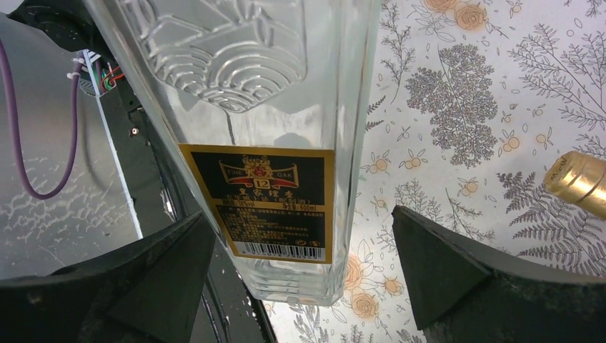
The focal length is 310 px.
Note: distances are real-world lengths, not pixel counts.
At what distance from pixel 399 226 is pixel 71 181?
0.520 meters

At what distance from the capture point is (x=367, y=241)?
0.345m

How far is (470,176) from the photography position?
0.319m

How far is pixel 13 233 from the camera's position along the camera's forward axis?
49.7 cm

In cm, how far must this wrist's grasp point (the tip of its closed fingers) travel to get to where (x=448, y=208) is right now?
23.1

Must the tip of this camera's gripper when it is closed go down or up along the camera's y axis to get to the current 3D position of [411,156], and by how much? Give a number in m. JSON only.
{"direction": "up", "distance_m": 0.038}

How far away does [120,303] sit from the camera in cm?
7.3

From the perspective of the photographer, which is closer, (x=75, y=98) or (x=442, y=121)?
(x=442, y=121)

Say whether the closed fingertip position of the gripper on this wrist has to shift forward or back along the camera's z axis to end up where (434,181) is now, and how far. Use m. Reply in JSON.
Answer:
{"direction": "forward", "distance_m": 0.179}

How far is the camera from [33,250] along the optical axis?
0.482 meters

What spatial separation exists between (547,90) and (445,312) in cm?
31.6

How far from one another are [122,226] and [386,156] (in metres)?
0.374

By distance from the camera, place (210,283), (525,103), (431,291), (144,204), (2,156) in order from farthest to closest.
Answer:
(2,156), (144,204), (210,283), (525,103), (431,291)

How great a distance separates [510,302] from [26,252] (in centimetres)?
65.3

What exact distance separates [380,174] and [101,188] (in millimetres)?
400

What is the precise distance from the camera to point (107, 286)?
0.225ft

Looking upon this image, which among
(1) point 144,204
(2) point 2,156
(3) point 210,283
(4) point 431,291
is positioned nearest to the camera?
(4) point 431,291

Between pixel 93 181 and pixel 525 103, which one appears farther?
pixel 93 181

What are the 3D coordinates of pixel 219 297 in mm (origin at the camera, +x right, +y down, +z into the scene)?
(-110, 155, 389)

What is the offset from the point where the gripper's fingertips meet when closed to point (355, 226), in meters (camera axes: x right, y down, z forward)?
(0.057, 0.040, 0.200)

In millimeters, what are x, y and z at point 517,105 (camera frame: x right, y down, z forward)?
(215, -71, 311)

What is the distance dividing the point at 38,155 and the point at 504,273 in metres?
0.640

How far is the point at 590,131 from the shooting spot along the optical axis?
11.53 inches

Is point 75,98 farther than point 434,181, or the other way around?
point 75,98

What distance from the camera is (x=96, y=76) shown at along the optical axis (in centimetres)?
46.9

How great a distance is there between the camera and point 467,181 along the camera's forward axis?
1.051 ft

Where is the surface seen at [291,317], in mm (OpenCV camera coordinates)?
(-17, 168, 363)
